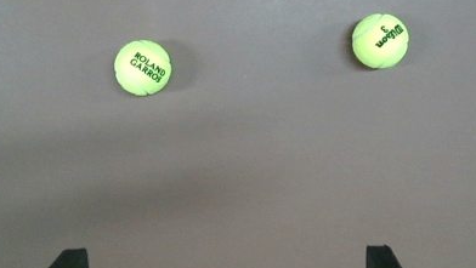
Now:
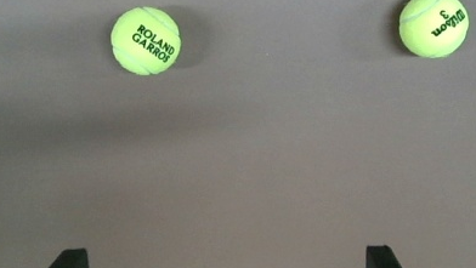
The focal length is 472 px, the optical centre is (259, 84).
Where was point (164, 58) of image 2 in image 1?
[157, 79]
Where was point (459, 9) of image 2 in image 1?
[397, 24]
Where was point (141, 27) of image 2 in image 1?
[137, 53]
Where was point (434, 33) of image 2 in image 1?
[377, 45]
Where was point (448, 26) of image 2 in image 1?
[388, 38]
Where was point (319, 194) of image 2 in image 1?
[300, 198]
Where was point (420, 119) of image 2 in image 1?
[383, 125]
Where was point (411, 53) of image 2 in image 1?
[364, 67]
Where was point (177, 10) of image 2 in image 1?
[169, 42]
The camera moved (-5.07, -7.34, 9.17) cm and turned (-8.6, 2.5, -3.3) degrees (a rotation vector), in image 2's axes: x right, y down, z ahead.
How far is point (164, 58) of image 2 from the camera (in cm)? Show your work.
In image 1: (157, 79)
Lens distortion: small
Without the rotation = (157, 79) rotated by (8.6, -2.5, 3.3) degrees = (136, 0)
Shift in y = 0 - 58 = -58 px
Pixels from centre = 0 - 84 = -84 px
Depth = (focal length * move down - pixels from centre * move ahead) / shift = (472 * (-7.34) - (-84) * 9.17) / (-58) = (-3464.48 - (-770.28)) / (-58) = -2694.2 / (-58) = 46.5 cm
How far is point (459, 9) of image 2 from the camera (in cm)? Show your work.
In image 1: (397, 24)
Lens distortion: small
Without the rotation = (397, 24) rotated by (8.6, -2.5, 3.3) degrees = (384, -41)
Shift in x = 384 - 459 = -75 px
Pixels from centre = 384 - 259 = 125 px
Depth = (focal length * move right - pixels from centre * move ahead) / shift = (472 * (-5.07) - 125 * 9.17) / (-75) = (-2393.04 - 1146.25) / (-75) = -3539.29 / (-75) = 47.2 cm
